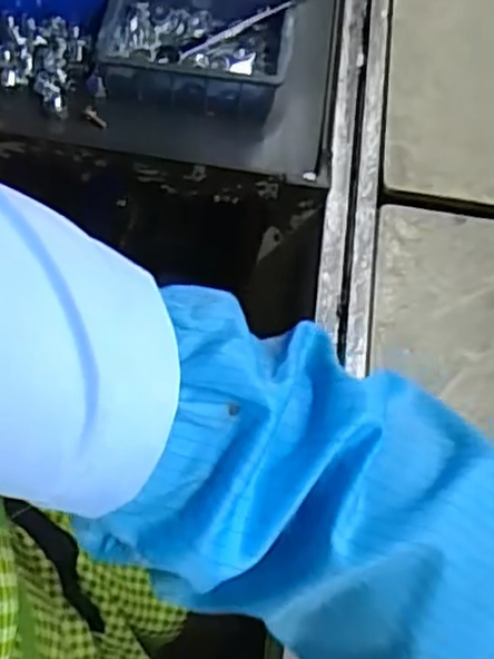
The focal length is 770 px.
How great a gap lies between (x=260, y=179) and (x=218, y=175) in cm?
3.4

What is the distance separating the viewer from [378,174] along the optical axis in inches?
24.67

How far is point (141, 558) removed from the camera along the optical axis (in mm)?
256

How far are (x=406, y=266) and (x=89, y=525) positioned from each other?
1.275ft

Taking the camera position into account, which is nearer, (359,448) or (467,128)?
(359,448)

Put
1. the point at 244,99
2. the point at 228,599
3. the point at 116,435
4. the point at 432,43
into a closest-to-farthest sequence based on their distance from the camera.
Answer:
the point at 116,435, the point at 228,599, the point at 244,99, the point at 432,43

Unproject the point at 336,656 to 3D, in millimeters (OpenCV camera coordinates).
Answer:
(30, 114, 283)

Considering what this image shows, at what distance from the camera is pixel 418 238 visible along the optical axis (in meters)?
0.608

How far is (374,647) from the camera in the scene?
0.265m

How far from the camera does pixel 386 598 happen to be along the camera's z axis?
255 millimetres

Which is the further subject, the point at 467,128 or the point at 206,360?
the point at 467,128

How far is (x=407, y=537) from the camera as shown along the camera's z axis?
244mm

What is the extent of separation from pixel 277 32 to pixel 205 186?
134 millimetres

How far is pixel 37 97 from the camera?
0.595 meters

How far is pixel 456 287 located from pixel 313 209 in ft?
0.410

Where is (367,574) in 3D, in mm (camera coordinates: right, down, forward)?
(38, 78, 256)

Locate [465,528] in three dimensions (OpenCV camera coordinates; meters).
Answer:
(0.066, 0.060, 0.248)

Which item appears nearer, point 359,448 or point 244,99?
point 359,448

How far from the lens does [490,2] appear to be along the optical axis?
697 millimetres

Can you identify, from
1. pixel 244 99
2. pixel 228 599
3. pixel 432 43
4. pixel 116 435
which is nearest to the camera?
pixel 116 435

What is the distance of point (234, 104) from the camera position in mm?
595

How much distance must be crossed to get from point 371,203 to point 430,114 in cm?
10.1

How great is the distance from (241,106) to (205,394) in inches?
15.77
